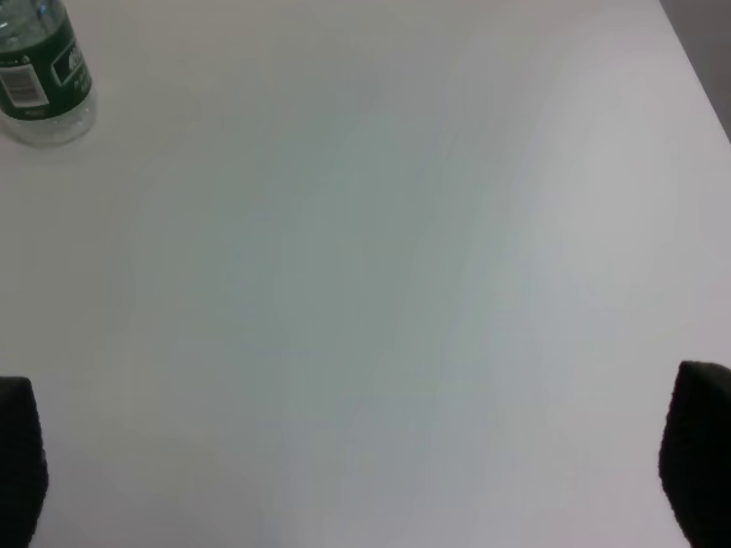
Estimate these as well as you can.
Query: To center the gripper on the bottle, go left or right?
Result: Left
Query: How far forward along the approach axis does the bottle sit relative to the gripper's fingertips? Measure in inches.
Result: Roughly 12.1 inches
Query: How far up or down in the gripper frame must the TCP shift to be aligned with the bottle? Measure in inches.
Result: Up by 1.9 inches
